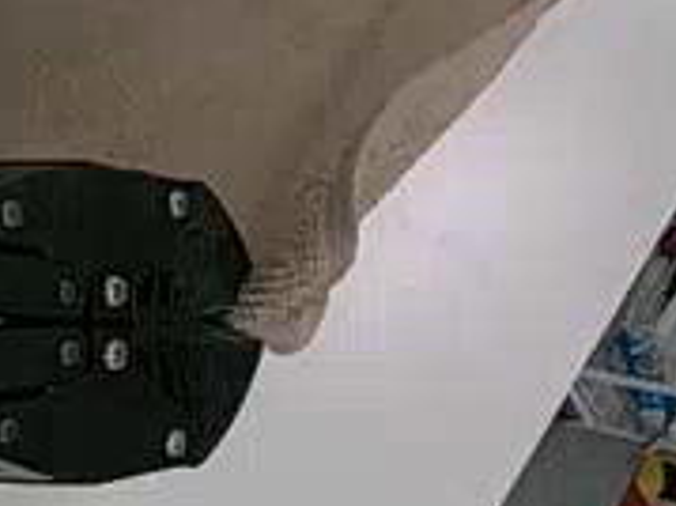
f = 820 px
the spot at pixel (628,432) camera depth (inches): 73.5
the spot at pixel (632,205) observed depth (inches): 24.1
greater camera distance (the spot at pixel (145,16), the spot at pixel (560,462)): spot at pixel (560,462)
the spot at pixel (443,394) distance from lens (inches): 19.5
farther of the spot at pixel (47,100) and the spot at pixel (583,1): spot at pixel (583,1)
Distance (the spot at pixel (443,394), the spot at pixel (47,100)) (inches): 10.8
